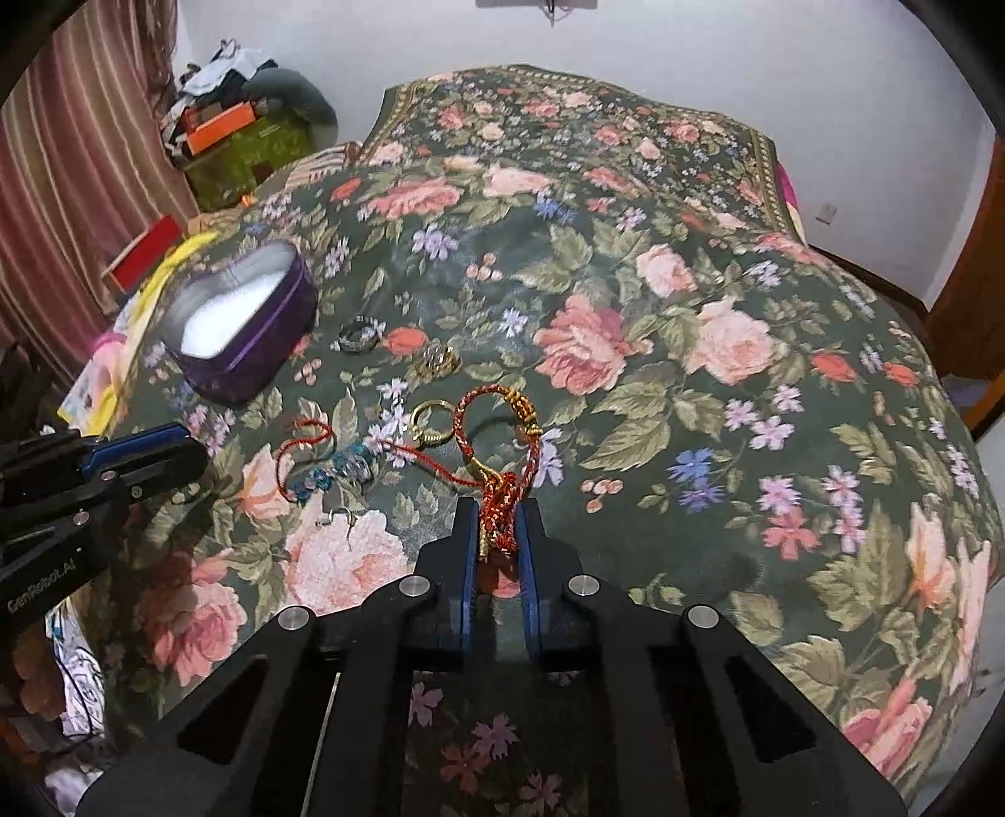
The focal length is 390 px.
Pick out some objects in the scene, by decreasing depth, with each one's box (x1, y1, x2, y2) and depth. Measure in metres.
1. green box: [183, 114, 313, 212], 1.073 m
2. dark metal ring: [338, 316, 381, 354], 0.199 m
3. gold ring: [421, 339, 462, 378], 0.183 m
4. purple heart-shaped box: [158, 241, 318, 405], 0.171 m
5. gold ring: [409, 400, 454, 449], 0.157 m
6. blue beaded bracelet: [286, 443, 376, 506], 0.150 m

